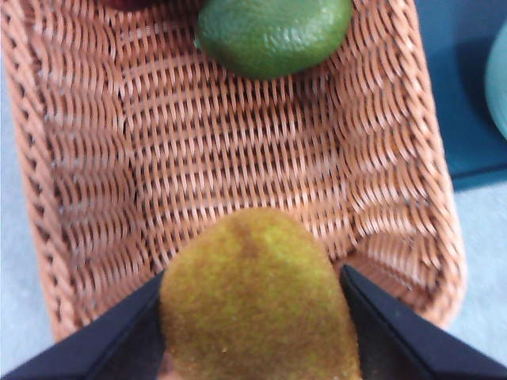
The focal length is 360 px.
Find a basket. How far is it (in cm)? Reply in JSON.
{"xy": [238, 158], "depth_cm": 23.0}
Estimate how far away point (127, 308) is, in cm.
9.4
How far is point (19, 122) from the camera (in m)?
0.169
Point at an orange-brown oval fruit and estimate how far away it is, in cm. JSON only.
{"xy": [257, 301], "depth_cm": 9.2}
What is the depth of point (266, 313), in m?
0.091
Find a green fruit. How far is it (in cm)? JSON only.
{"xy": [273, 32], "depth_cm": 18.1}
